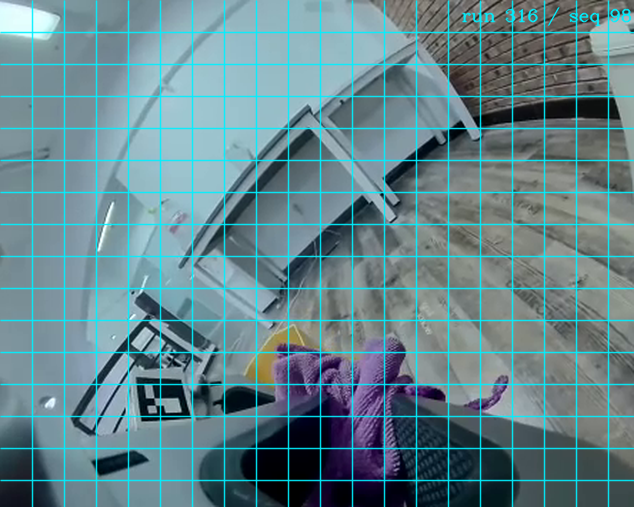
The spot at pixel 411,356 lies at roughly 0.464 m from the camera.
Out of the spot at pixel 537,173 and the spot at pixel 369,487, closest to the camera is the spot at pixel 369,487.
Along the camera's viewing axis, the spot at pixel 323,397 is 0.091 m out.
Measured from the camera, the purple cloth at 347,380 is 0.102 m away.
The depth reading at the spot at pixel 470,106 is 1.233 m.
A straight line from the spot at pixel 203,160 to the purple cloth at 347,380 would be 2.126 m long.
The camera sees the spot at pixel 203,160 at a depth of 1.775 m.
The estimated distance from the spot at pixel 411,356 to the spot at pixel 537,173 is 0.791 m.
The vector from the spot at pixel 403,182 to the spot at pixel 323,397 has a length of 1.778 m.
